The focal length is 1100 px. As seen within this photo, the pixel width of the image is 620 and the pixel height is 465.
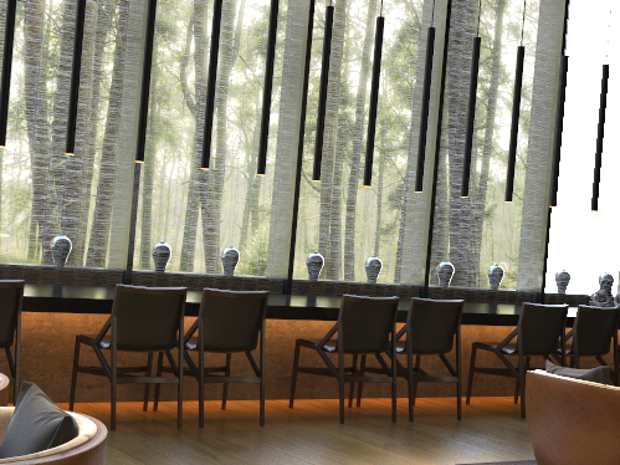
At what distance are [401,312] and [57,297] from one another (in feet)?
8.69

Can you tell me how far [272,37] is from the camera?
7.68m

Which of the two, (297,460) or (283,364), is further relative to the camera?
(283,364)

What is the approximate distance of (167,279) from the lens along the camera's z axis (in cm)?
869

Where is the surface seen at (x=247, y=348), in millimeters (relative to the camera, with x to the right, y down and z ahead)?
(-388, 722, 6826)

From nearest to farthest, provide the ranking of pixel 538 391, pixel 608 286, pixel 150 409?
pixel 538 391 → pixel 150 409 → pixel 608 286

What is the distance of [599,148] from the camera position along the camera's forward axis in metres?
9.62

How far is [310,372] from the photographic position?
24.4ft

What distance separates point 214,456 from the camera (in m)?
5.73

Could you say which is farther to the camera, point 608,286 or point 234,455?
point 608,286

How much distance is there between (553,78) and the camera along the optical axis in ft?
36.2

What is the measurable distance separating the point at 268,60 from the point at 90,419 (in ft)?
15.6

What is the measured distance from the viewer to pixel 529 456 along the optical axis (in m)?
6.58

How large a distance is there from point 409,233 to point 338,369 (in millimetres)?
3140

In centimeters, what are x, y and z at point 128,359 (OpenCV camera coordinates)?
(-119, 84, 715)

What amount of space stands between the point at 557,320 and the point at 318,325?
5.85 ft

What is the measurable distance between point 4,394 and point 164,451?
81.2 inches

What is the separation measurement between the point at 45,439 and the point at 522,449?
432 centimetres

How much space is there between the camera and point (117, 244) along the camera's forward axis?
8.43 m

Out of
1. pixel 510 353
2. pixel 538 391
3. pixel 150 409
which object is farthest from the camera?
pixel 510 353

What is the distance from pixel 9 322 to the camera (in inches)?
233

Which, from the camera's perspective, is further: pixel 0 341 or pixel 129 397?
pixel 129 397

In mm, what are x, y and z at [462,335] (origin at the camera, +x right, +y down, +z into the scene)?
(1200, 810, 8804)
